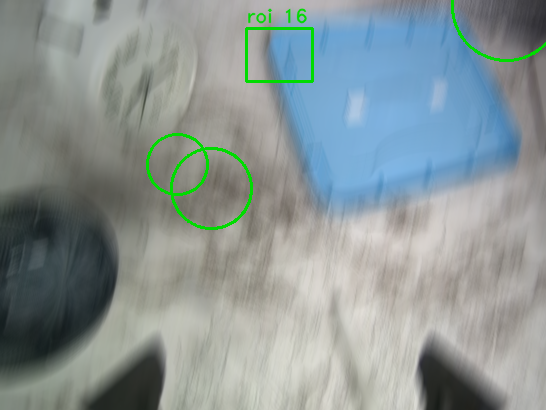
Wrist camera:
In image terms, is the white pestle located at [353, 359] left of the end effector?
no
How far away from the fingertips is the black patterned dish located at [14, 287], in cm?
24.8 cm
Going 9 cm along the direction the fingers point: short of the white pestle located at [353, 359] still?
yes
